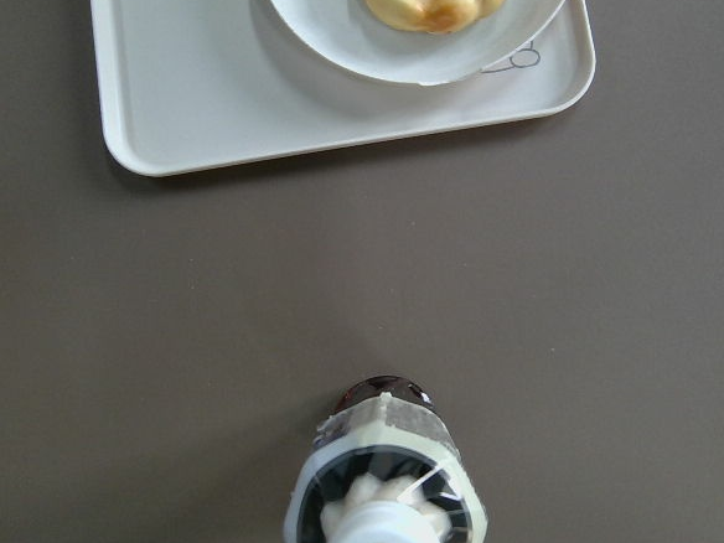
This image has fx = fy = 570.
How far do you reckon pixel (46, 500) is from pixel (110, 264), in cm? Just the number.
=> 15.1
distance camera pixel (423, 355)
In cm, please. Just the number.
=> 35.1
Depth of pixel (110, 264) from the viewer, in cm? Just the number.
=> 36.5
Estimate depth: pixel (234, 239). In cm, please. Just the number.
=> 36.3
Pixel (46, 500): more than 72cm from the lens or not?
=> No.
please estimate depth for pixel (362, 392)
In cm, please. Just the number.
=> 32.9
